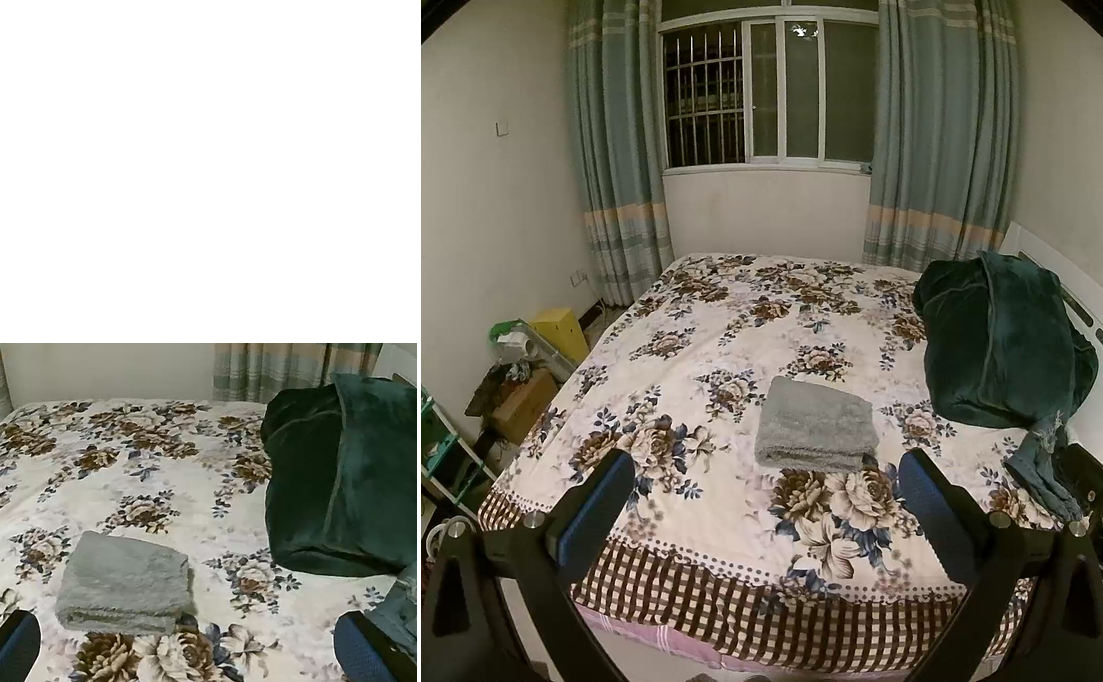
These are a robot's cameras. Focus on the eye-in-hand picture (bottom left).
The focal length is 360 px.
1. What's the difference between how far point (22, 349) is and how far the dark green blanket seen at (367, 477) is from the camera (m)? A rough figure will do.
0.83 metres.
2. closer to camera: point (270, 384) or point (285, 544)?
Point (285, 544).
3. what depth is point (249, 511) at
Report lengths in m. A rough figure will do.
1.05 metres.
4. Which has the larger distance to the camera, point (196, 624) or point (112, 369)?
Point (112, 369).
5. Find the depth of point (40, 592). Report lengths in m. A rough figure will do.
0.78 metres.
